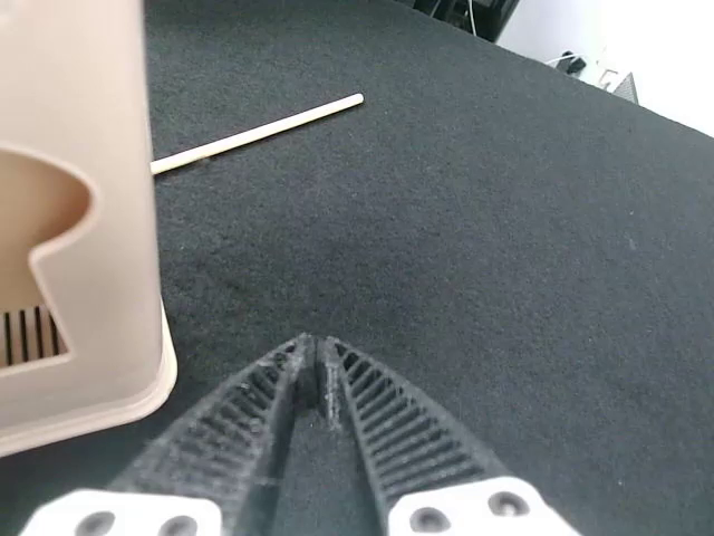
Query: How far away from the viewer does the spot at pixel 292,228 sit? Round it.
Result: Somewhere near 24 centimetres.
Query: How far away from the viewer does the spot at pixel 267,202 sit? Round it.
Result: Somewhere near 24 centimetres.
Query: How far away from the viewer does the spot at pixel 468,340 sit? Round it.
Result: Somewhere near 22 centimetres.
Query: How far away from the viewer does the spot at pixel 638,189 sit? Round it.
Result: Somewhere near 32 centimetres.
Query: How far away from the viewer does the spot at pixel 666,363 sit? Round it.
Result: Somewhere near 24 centimetres.
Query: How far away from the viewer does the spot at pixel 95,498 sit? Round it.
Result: Somewhere near 8 centimetres.
